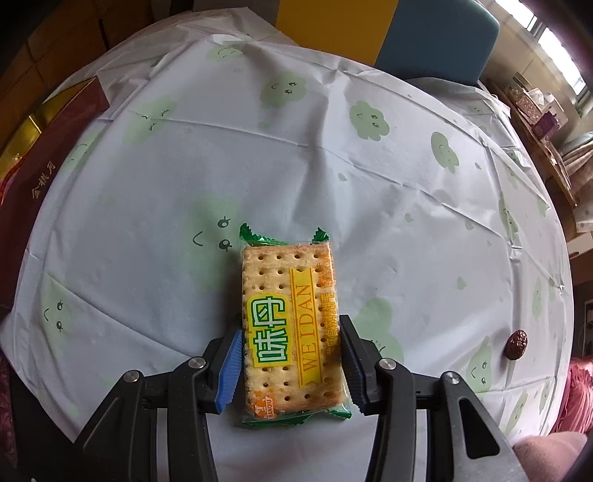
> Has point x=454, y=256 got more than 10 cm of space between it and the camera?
yep
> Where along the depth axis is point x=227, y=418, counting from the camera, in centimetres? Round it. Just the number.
10
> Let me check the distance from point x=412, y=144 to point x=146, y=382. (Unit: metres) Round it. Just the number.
0.27
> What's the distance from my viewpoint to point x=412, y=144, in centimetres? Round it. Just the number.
19
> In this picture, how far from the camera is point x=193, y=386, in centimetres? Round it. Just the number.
6
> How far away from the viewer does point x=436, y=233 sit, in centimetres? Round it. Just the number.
16
